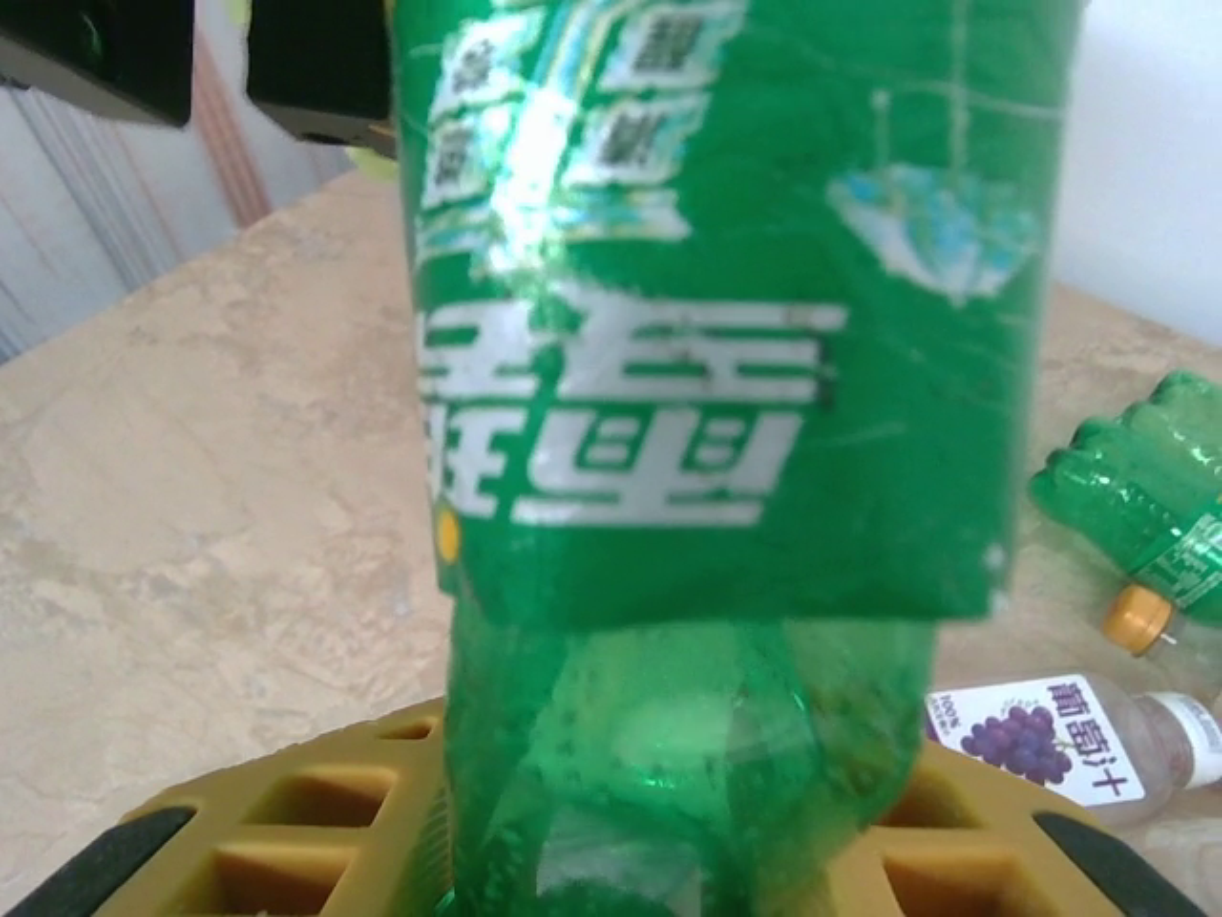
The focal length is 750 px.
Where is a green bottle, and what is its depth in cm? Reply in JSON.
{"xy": [728, 239], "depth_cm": 5.0}
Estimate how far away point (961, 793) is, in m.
0.07
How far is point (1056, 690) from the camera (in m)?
0.33
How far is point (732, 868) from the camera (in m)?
0.05
